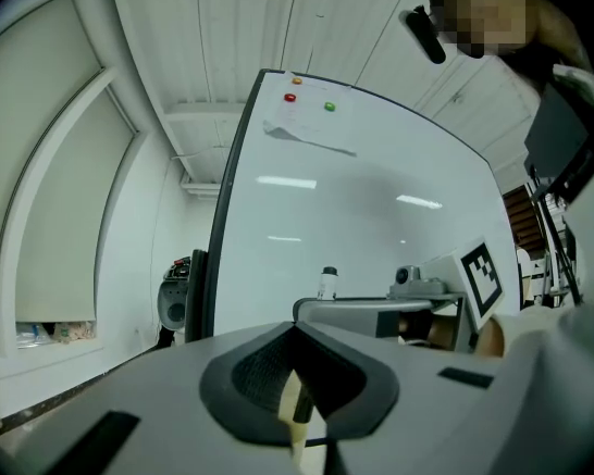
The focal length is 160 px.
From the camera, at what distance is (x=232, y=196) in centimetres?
24.6

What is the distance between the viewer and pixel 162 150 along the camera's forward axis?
1764 mm

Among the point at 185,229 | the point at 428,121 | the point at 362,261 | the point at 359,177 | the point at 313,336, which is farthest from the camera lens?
the point at 185,229

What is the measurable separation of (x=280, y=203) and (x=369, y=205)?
0.16m

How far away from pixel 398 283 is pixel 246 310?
195 mm

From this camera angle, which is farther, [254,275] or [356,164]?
[356,164]

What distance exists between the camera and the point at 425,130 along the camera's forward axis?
43.9 centimetres

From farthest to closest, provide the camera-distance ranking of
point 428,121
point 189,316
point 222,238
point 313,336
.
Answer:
point 428,121
point 222,238
point 189,316
point 313,336

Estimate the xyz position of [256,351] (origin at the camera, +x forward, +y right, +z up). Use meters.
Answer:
(0.067, -0.019, -0.055)

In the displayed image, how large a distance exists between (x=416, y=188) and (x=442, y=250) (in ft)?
0.50

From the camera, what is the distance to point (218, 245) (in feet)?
0.72

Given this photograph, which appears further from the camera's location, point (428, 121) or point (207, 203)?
point (207, 203)

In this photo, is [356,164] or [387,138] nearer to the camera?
[356,164]

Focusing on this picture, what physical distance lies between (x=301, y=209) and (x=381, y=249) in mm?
153

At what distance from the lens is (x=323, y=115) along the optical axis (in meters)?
0.34

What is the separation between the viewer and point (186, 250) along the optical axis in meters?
2.75

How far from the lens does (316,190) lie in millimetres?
274

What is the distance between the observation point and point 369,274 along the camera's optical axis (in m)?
0.25

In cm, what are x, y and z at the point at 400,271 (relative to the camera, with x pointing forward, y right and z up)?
(16.3, 11.6, -3.7)

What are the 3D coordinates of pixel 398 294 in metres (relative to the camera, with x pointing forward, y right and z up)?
(0.156, 0.110, -0.060)

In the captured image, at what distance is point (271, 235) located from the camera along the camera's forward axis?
241mm

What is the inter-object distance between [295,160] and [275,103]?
0.18m

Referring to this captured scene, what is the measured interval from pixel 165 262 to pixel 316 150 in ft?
10.00
